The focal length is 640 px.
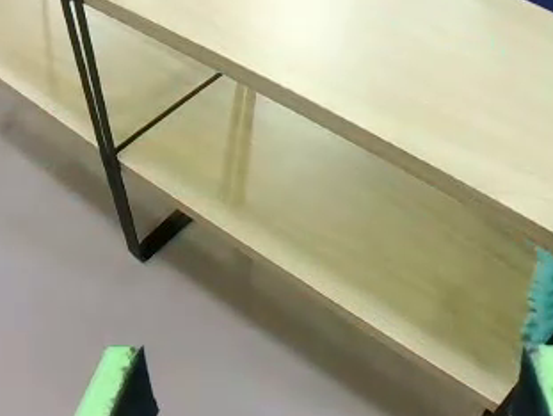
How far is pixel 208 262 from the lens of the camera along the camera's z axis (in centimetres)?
70.0

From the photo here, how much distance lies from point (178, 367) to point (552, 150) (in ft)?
1.383

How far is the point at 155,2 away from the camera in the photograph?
42.5cm

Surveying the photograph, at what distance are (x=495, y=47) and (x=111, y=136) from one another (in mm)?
331

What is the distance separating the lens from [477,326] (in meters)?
0.464

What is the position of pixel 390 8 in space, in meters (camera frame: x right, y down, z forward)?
(0.077, -0.136, 0.420)

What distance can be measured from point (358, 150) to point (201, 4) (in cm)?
22.6

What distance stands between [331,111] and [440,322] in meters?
0.202

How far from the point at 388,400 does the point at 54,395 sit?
1.076 feet

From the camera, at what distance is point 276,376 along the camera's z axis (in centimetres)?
61.4

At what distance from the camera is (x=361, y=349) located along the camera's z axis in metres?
0.632

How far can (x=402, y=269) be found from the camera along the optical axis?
0.499m

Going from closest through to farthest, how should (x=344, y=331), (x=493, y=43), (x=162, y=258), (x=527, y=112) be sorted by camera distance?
(x=527, y=112)
(x=493, y=43)
(x=344, y=331)
(x=162, y=258)

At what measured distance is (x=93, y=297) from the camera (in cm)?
66.8

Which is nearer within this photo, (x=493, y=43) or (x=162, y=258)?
(x=493, y=43)

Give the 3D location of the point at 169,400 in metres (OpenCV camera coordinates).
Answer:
(-0.104, 0.185, 0.596)

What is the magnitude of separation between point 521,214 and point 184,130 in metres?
0.368

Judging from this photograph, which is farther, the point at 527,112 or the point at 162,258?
the point at 162,258

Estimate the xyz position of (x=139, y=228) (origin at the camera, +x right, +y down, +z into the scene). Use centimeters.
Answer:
(-15.8, 2.4, 73.0)

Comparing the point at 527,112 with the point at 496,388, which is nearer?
the point at 527,112

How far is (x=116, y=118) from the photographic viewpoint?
0.613 meters

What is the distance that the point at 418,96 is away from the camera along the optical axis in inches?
14.28

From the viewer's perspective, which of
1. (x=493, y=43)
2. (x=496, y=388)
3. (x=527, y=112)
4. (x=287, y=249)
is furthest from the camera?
(x=287, y=249)
